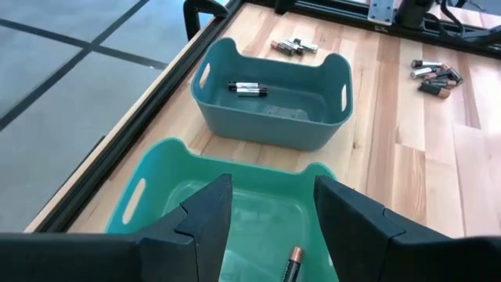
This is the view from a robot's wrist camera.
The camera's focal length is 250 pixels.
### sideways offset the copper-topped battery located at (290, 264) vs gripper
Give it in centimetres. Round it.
3 centimetres to the right.

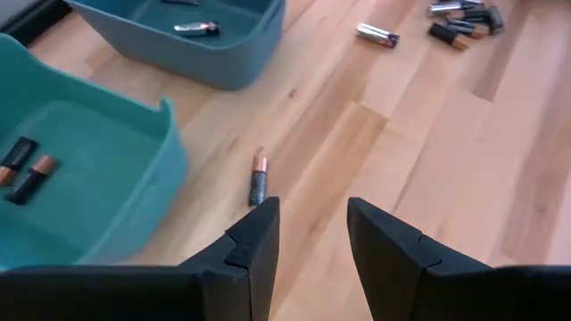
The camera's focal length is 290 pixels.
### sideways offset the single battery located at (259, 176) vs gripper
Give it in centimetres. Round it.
4 centimetres to the left.

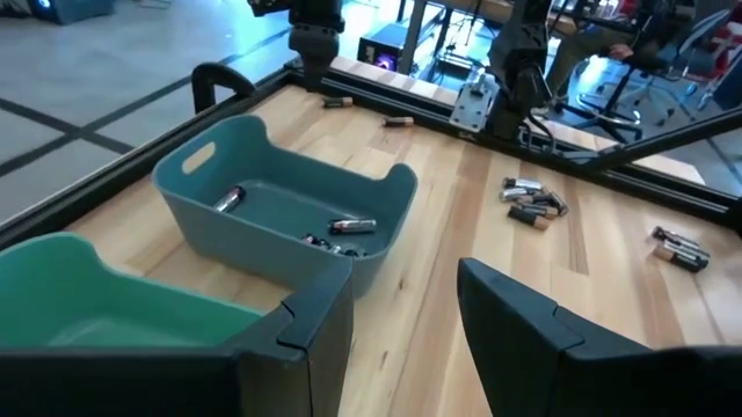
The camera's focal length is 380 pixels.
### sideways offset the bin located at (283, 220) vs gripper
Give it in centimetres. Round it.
11 centimetres to the left.

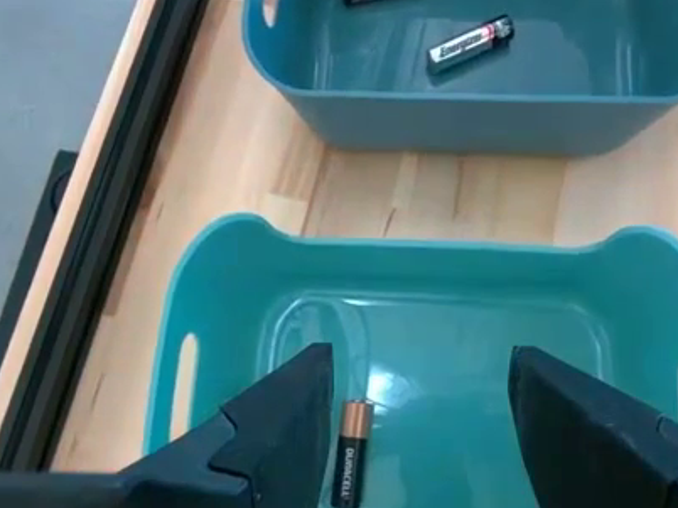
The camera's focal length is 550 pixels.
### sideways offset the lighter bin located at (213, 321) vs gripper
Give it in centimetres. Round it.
8 centimetres to the left.

